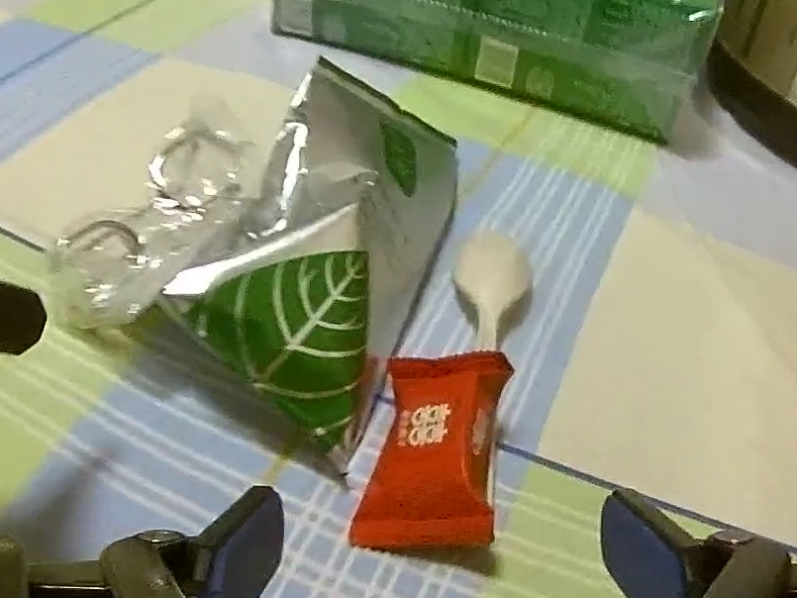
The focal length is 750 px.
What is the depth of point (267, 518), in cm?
12.1
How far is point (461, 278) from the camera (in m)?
0.294
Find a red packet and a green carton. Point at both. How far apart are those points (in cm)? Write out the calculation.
Red packet: pixel (423, 495), depth ≈ 21.7 cm
Green carton: pixel (593, 21), depth ≈ 37.7 cm
Difference in the image plane ≈ 23.5 cm
Depth difference = 37.7 - 21.7 = 16.0 cm
Distance = √(difference in the image plane² + depth difference²) = √(23.5² + 16.0²) = 28.4 cm
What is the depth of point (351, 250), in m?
0.249
